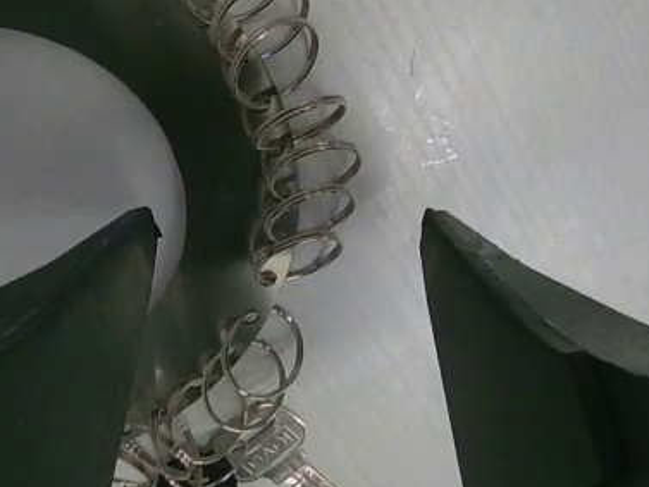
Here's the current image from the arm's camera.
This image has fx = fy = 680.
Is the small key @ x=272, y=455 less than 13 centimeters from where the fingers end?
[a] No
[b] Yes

b

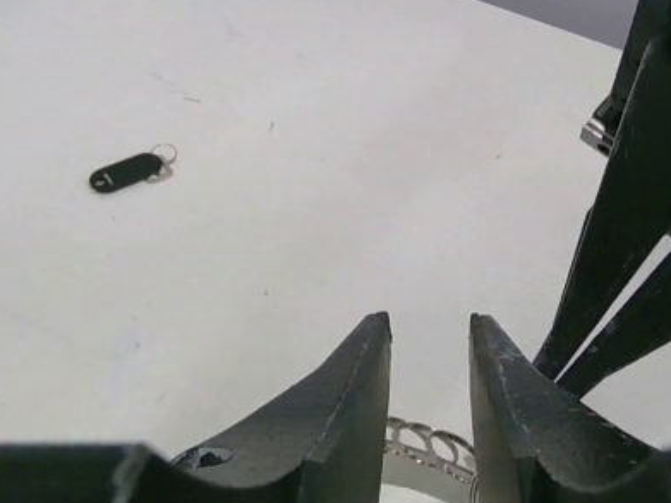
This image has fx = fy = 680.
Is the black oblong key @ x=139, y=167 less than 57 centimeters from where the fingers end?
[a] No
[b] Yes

b

